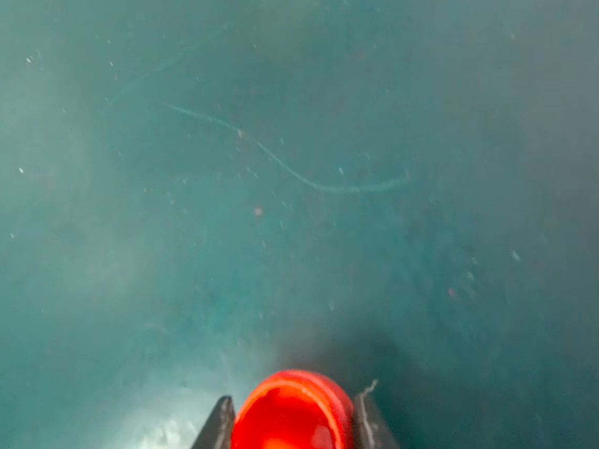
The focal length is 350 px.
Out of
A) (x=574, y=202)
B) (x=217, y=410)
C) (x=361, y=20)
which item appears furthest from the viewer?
(x=361, y=20)

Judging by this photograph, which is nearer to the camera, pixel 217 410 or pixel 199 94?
pixel 217 410

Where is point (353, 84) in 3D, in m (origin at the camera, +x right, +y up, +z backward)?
(0.022, 0.054, -0.145)

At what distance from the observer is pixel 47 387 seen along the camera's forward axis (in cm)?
12.8

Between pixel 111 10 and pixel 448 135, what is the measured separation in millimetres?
183

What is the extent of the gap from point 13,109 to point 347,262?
186 mm

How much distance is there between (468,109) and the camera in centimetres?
13.4

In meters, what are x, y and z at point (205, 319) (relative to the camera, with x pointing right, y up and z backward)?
(-0.034, -0.032, -0.126)

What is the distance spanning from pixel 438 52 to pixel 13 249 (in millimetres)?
197

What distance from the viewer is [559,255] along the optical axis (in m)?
0.114

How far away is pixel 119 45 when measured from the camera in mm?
176

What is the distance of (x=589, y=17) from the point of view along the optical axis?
137 mm

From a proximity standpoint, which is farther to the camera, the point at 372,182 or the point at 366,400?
the point at 372,182

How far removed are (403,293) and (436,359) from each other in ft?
0.067

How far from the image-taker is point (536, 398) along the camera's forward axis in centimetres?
10.4

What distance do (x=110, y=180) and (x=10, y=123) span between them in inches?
2.94

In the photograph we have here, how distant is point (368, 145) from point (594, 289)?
0.269 ft

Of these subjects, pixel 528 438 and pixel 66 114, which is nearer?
pixel 528 438

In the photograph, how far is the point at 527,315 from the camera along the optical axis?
0.362 feet

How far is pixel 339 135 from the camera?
139 millimetres

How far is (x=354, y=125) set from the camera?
13.9cm

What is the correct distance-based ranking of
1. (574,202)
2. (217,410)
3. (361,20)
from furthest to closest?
(361,20) → (574,202) → (217,410)

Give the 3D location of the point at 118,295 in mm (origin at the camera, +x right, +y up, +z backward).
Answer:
(-71, -26, -134)
